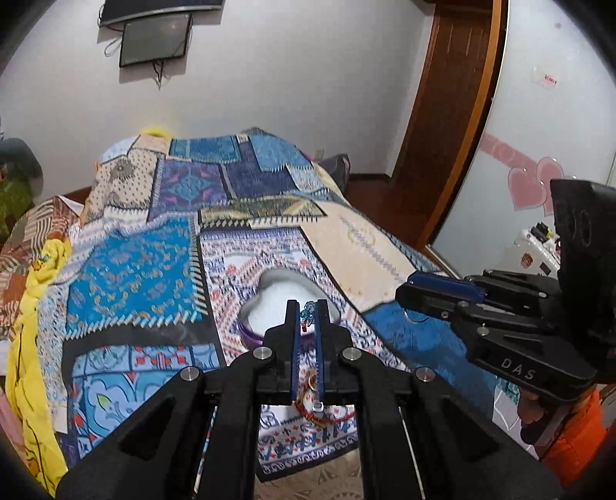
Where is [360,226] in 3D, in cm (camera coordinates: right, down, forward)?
(10.4, -4.3, 46.2)

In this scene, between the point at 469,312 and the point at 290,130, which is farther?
the point at 290,130

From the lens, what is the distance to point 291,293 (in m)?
0.261

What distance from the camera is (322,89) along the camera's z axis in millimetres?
1437

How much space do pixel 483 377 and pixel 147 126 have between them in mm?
1695

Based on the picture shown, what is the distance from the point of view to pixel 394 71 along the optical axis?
1532mm

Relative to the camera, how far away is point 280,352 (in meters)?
0.083

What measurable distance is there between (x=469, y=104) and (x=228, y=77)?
1.732 metres

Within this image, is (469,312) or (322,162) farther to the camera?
(322,162)

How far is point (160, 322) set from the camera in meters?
0.216

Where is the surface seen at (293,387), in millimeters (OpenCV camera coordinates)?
(-5, 47, 70)

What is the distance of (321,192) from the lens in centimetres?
68.0

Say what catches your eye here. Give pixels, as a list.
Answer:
- bracelet (308, 312)

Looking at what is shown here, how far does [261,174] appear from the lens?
70.9cm

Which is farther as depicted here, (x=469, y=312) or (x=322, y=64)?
(x=322, y=64)

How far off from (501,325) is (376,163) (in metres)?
2.332

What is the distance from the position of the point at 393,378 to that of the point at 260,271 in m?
0.261

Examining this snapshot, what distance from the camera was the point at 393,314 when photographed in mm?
279
